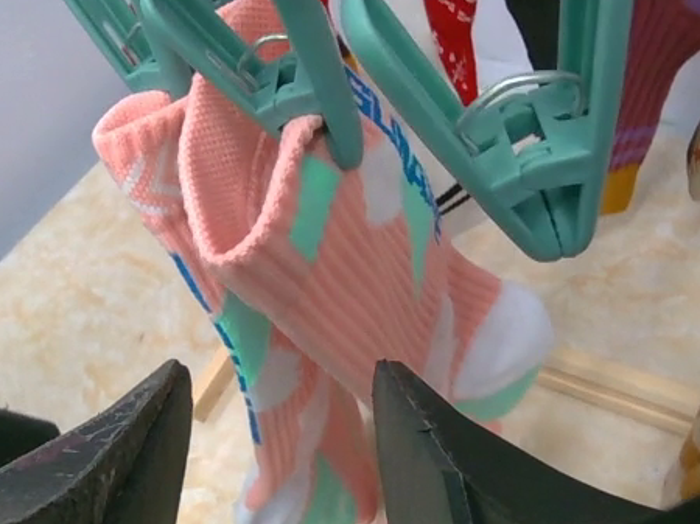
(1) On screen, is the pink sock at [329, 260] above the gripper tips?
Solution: Yes.
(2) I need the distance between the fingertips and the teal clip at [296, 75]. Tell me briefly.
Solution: About 2.6 inches straight-line.
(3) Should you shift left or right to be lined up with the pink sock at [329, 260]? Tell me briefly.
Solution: The pink sock at [329, 260]? right.
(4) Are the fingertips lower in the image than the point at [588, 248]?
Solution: Yes.
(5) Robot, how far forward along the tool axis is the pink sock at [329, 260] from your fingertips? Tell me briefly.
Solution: About 1.1 inches.
